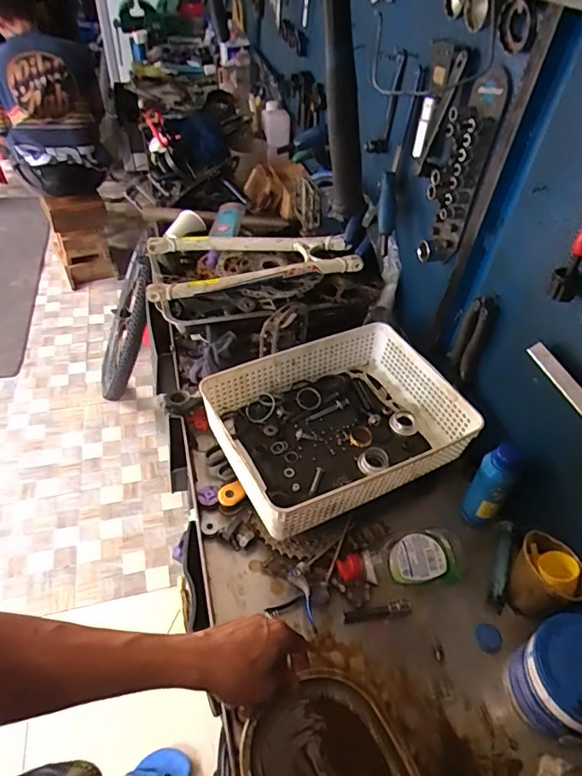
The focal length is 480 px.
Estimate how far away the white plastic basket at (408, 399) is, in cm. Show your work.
Edge pixels: (236, 476), (448, 381)
Physical size ≈ 33.7 cm
Size in pixels = √((448 - 236)² + (476 - 381)²) = 232 px
Distance from the camera = focal length · physical size / size in pixels = 480 · 33.7 / 232 = 69.7 cm
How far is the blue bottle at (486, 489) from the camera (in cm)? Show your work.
Edge pixels: (511, 445), (470, 525)
Physical size ≈ 11.8 cm
Size in pixels = √((511 - 470)² + (525 - 445)²) = 90 px
Distance from the camera = focal length · physical size / size in pixels = 480 · 11.8 / 90 = 62.9 cm
